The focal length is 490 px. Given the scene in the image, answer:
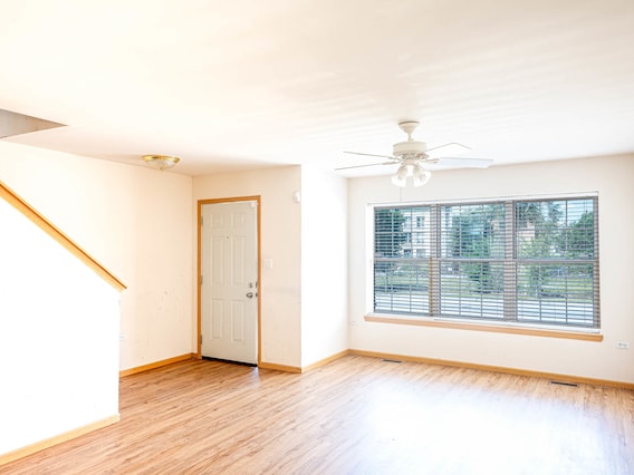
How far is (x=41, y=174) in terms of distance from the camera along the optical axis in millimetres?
4681

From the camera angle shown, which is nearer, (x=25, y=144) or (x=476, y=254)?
(x=25, y=144)

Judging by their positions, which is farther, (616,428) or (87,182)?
(87,182)

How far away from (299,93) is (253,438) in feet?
8.04

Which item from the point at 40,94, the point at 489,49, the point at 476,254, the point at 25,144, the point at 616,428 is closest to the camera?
the point at 489,49

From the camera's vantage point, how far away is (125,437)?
359 centimetres

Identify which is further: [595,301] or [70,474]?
[595,301]

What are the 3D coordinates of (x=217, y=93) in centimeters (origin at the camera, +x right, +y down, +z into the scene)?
(-60, -86, 291)

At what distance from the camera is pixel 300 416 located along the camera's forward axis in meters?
4.01

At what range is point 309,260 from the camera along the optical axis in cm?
558

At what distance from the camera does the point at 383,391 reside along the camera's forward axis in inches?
184

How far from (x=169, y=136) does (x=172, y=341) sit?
2869 millimetres

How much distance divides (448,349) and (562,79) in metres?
3.76

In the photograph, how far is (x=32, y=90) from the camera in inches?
115

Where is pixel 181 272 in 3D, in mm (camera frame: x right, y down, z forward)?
(-1696, 440, 6111)

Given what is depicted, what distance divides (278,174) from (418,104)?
269 cm

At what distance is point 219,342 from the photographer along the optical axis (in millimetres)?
6011

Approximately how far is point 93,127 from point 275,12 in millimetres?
2473

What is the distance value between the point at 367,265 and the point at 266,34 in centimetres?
447

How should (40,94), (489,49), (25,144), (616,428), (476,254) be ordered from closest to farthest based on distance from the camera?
(489,49) < (40,94) < (616,428) < (25,144) < (476,254)

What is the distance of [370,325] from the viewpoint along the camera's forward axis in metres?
6.23

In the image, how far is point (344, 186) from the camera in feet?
20.8

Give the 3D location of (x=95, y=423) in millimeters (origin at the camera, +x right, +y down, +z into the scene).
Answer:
(-1696, 1423, 3751)
